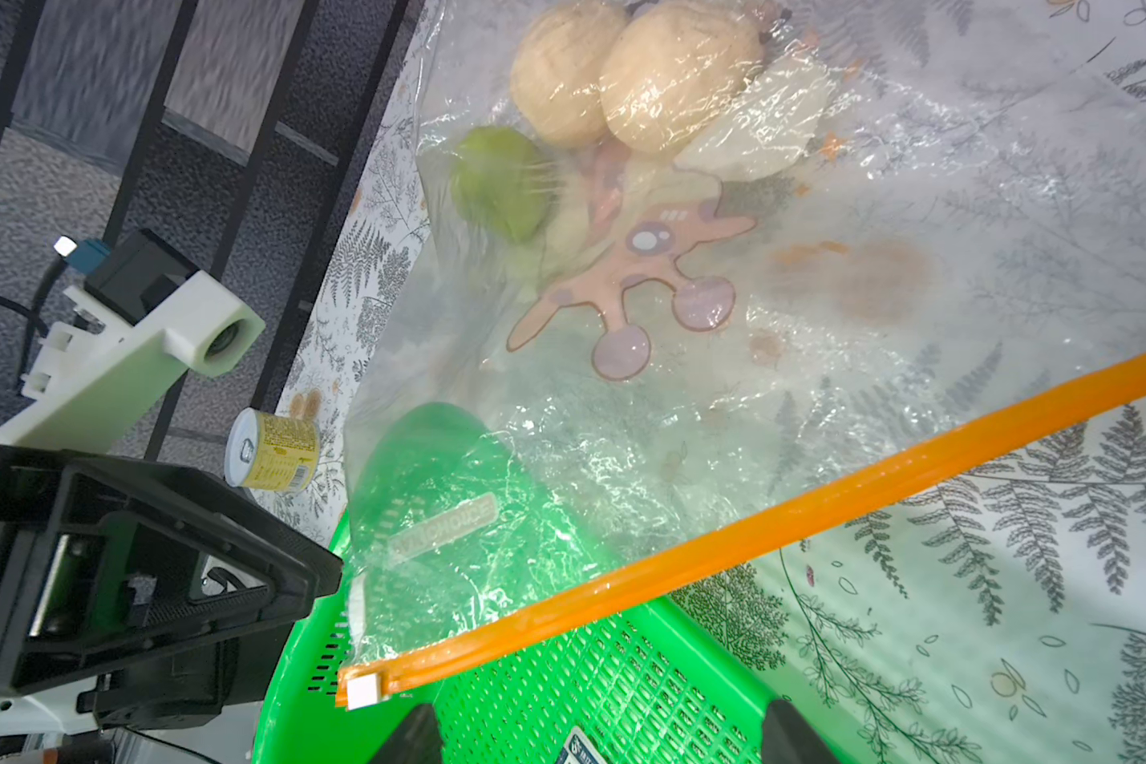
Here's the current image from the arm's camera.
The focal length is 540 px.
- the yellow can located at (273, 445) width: 9.1 centimetres
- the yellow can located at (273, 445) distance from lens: 52.3 centimetres
